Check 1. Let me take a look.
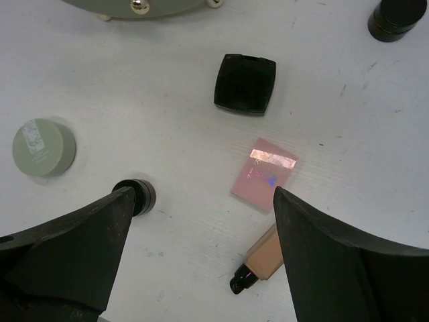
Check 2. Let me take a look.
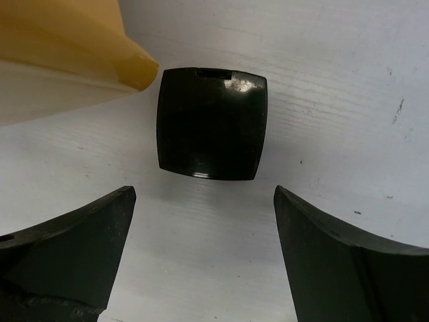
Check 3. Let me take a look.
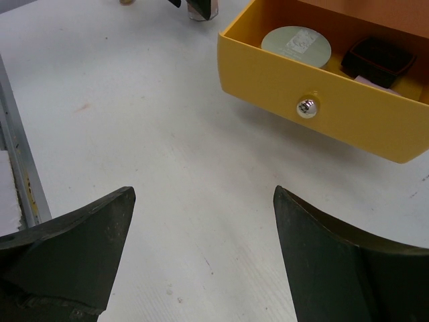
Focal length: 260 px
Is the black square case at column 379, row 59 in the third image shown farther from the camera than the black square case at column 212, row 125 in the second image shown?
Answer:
yes
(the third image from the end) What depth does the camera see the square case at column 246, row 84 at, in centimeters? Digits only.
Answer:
30
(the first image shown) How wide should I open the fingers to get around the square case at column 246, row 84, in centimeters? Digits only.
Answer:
7
